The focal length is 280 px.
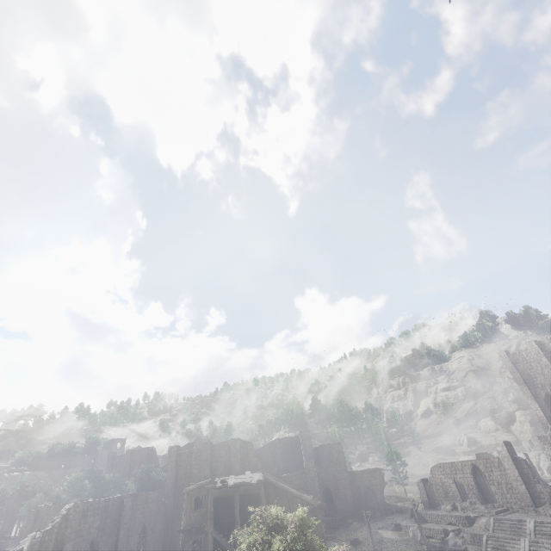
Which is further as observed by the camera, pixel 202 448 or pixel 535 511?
pixel 202 448

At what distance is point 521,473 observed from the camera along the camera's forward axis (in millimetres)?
30203

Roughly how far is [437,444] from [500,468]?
2127 inches

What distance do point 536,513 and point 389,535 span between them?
668 inches

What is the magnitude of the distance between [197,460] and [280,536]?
112ft

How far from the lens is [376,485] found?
45969mm

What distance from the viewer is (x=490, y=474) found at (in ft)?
108

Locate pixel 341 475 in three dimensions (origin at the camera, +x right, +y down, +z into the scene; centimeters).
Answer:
(1114, 3385, 4659)

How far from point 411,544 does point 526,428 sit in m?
46.5

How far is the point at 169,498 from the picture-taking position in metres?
36.8

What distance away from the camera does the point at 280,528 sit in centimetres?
1309

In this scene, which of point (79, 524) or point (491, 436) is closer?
point (79, 524)

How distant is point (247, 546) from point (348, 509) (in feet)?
148

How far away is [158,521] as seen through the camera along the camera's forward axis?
111 feet

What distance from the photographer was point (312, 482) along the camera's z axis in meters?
35.5

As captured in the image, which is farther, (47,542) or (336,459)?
(336,459)

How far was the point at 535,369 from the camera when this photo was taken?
45812mm

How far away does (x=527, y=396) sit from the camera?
46031 mm

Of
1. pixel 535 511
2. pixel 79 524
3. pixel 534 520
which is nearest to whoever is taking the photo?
pixel 79 524

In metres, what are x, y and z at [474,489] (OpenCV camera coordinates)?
(24.73, 26.55, 34.19)

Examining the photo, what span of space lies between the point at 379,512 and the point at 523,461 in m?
24.7

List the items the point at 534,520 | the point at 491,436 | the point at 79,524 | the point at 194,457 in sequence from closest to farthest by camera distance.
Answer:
the point at 79,524, the point at 534,520, the point at 194,457, the point at 491,436

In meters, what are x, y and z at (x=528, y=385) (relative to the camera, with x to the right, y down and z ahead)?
(42.59, 18.50, 46.44)
